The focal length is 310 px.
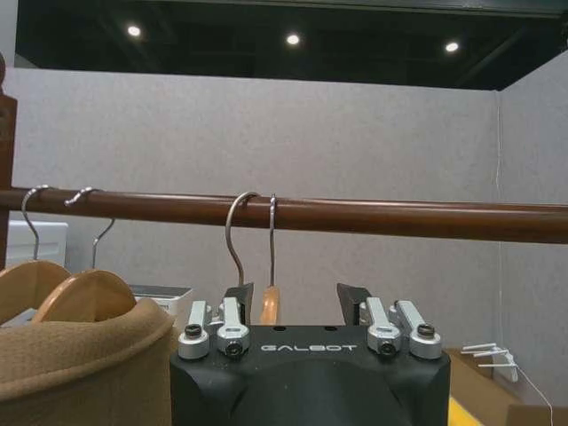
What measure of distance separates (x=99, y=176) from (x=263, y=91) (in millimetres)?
499

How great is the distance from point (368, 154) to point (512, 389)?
0.893m

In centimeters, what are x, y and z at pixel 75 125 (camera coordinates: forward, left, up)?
(82.9, 56.5, 20.4)

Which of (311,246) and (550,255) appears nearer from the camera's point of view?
(311,246)

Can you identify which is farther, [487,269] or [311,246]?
[487,269]

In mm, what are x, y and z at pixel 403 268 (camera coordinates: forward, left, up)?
(797, -306, -174)

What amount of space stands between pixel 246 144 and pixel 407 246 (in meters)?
0.495

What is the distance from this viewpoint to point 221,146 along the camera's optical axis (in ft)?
2.707

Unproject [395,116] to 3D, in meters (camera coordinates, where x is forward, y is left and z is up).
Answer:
(0.828, -0.296, 0.226)

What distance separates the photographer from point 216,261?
0.790m

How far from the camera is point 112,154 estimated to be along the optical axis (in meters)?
0.832

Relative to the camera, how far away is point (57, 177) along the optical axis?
0.837 m

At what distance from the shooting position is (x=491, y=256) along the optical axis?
106.6cm

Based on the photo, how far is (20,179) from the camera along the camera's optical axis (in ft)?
2.691

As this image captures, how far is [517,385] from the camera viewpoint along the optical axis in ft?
3.188

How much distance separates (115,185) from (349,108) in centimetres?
66.4

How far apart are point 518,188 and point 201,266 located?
1.058 meters

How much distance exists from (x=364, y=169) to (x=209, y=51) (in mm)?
2449

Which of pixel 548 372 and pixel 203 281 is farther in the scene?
pixel 548 372

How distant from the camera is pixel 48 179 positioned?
0.838m

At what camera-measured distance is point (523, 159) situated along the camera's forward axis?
1.035 metres
